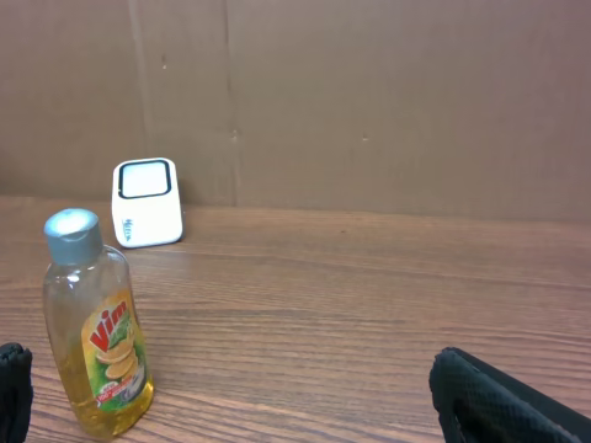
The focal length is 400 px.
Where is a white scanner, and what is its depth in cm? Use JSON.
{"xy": [149, 202], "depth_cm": 52.8}
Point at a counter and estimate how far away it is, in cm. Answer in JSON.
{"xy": [368, 307], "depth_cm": 40.6}
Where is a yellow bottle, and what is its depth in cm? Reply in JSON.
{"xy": [97, 326], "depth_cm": 25.0}
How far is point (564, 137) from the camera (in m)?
0.506
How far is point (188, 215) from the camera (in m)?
0.633
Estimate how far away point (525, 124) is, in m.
0.510
